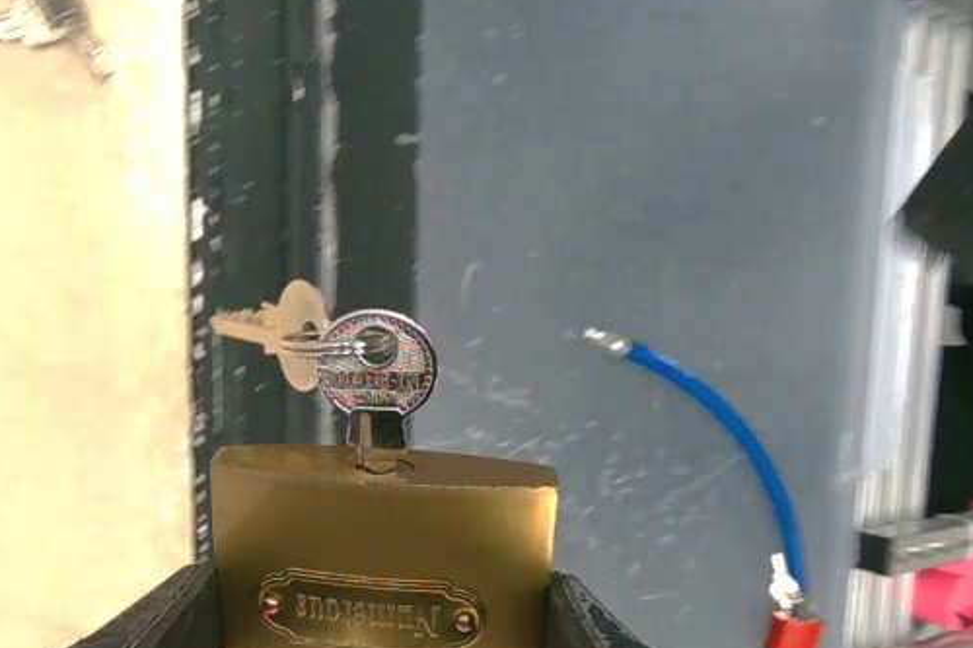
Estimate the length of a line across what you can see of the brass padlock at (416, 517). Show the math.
Physical span ≈ 5.5 cm
Edge pixels: (213, 510), (554, 523)
Span in the image = √((554 − 213)² + (523 − 510)²) = 341 px
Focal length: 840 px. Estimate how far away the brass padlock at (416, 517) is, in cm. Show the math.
Depth = focal length × physical span / span in the image = 840 × 5.5 / 341 = 13.5 cm
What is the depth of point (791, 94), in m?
0.543
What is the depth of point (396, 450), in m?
0.137
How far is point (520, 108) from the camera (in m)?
0.439
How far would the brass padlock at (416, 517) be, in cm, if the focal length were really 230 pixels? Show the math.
Depth = focal length × physical span / span in the image = 230 × 5.5 / 341 = 3.7 cm
